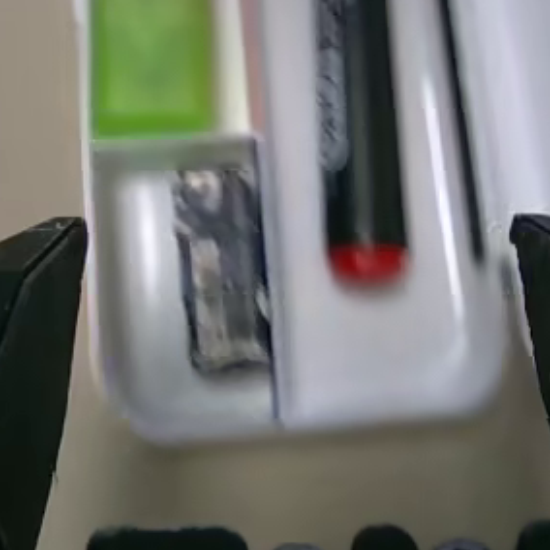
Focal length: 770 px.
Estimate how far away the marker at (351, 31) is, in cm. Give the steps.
Physical size ~ 1.6 cm
Edge pixels: (316, 33), (387, 29)
Size in the image = sqrt((387 - 316)**2 + (33 - 29)**2) = 71 px
Depth = focal length * physical size / size in the image = 770 * 1.6 / 71 = 17.4 cm
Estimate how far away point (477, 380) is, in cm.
16.3
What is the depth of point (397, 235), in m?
0.16
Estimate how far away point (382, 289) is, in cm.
16.8
